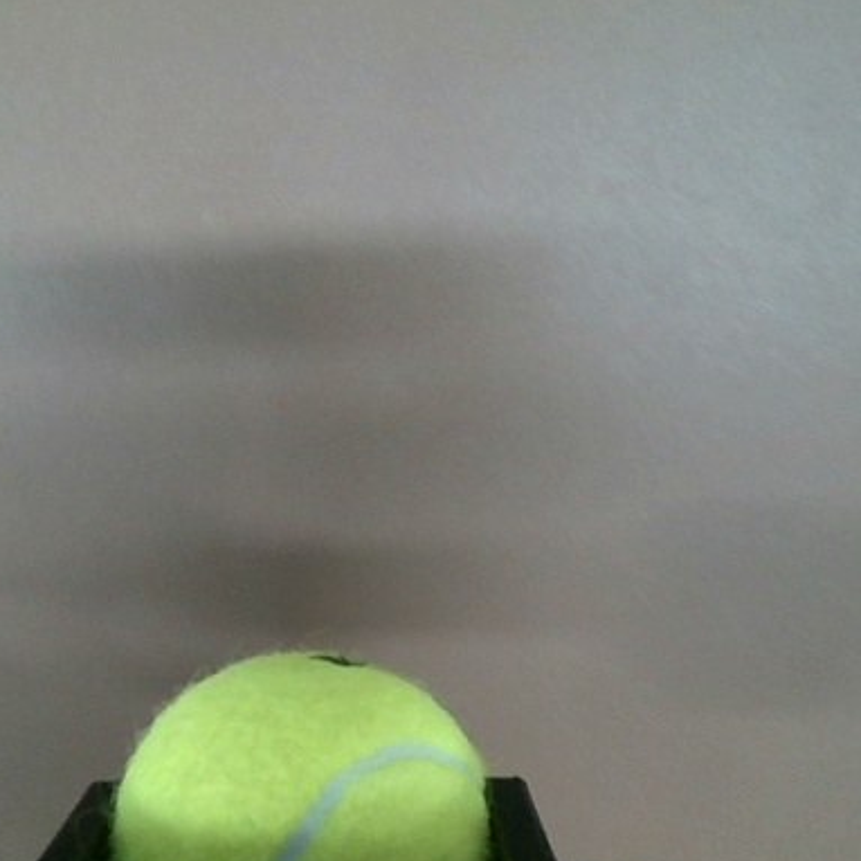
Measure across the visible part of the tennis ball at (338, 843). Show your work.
True span ≈ 5.8 cm
Endpoints: (113, 843), (486, 843)
Span in pixels = 486 - 113 = 373 px
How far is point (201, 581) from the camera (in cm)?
29.6
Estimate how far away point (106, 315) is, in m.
0.278
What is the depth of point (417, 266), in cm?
26.0
